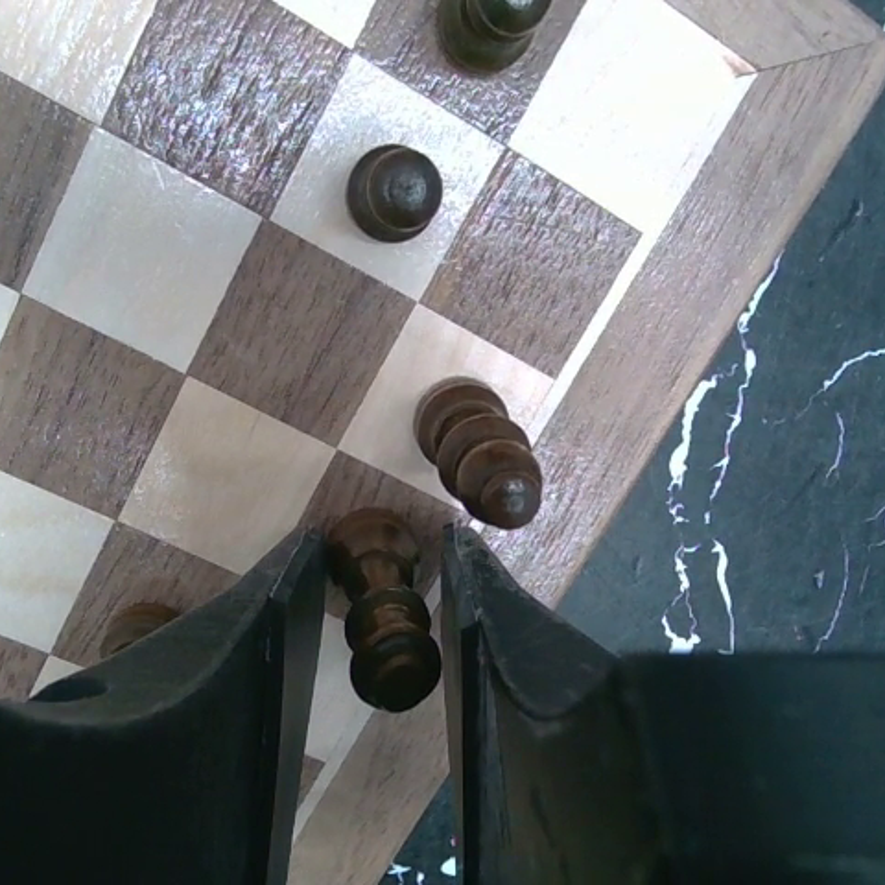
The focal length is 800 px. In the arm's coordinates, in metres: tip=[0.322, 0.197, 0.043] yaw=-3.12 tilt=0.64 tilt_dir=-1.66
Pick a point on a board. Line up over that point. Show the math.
Board: pixel (94, 358)
Going straight down, the gripper lands at: (377, 545)
Offset right in the image ≈ -0.049 m
Offset up in the image ≈ 0.035 m
Image right, in the arm's axes = (cos(yaw), sin(yaw)) = (cos(-3.12), sin(-3.12)) = (-1.000, -0.022)
Image up, in the arm's axes = (-sin(yaw), cos(yaw)) = (0.022, -1.000)
Move = offset right × image right + offset up × image up = -0.049 × (-1.000, -0.022) + 0.035 × (0.022, -1.000) = (0.050, -0.034) m
Target = tip + move = (0.322, 0.197) + (0.050, -0.034) = (0.372, 0.163) m
Length of the move = √(0.050² + (-0.034)²) = 0.060 m
Lined up before the move (within 0.02 m)? 0.060 ≥ 0.02, so no
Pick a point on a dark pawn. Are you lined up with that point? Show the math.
Dark pawn: pixel (393, 183)
Going straight down, the gripper lands at: (377, 545)
Offset right in the image ≈ 0.001 m
Offset up in the image ≈ 0.063 m
Image right, in the arm's axes = (cos(yaw), sin(yaw)) = (cos(-3.12), sin(-3.12)) = (-1.000, -0.022)
Image up, in the arm's axes = (-sin(yaw), cos(yaw)) = (0.022, -1.000)
Move = offset right × image right + offset up × image up = 0.001 × (-1.000, -0.022) + 0.063 × (0.022, -1.000) = (0.000, -0.063) m
Target = tip + move = (0.322, 0.197) + (0.000, -0.063) = (0.322, 0.134) m
Length of the move = √(0.000² + (-0.063)²) = 0.063 m
Lined up (within 0.02 m)? 0.063 ≥ 0.02, so no
